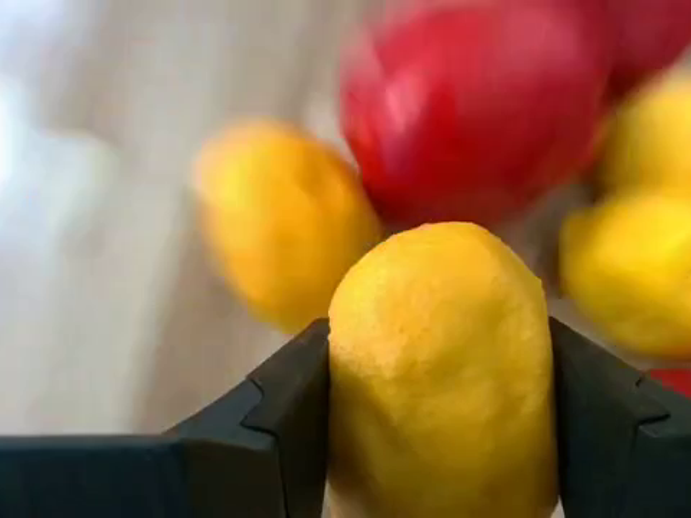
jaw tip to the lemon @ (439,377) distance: 1 inch
